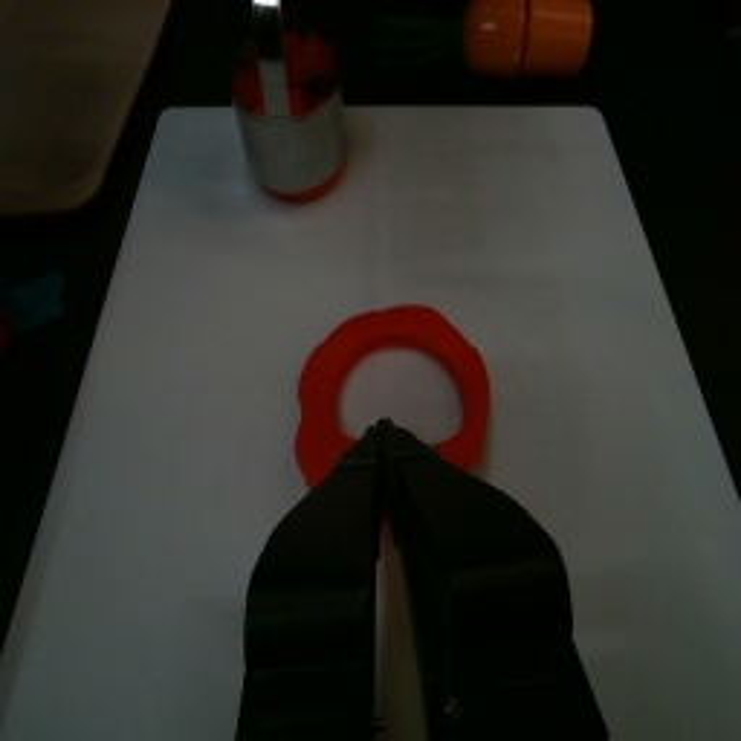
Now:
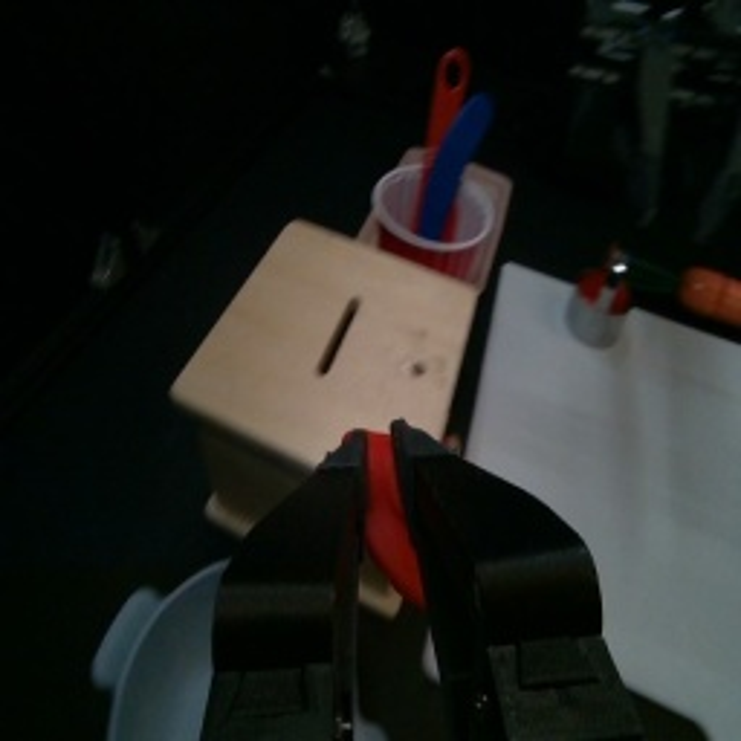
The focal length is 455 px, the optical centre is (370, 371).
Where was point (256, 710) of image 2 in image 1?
on the gripper
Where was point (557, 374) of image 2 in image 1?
[213, 393]
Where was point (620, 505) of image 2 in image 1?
hidden
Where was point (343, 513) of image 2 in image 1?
on the gripper
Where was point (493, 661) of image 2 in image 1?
on the gripper
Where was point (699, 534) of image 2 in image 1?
hidden
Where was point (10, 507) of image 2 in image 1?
out of view
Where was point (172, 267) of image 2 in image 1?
out of view
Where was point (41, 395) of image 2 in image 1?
out of view
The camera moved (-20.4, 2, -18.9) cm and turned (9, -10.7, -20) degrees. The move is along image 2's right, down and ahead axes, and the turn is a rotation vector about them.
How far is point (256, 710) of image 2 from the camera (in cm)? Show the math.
Same point in image 1: it moves with the camera, so can't triangulate
Depth ≈ 6.7 cm
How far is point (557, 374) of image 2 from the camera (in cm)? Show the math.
Same point in image 1: (213, 393)
Lens distortion: small
Without the rotation = (213, 393) rotated by (-9, 10.7, 20) degrees = (290, 423)
Disparity in x = 290 - 557 = -267 px
Pixels from centre = 290 - 370 = -80 px
Depth = (focal length · move right - pixels from centre · move ahead) / disparity = (455 · (-20.4) - (-80) · (-18.9)) / (-267) = (-9282 - 1512) / (-267) = -10794 / (-267) = 40.4 cm
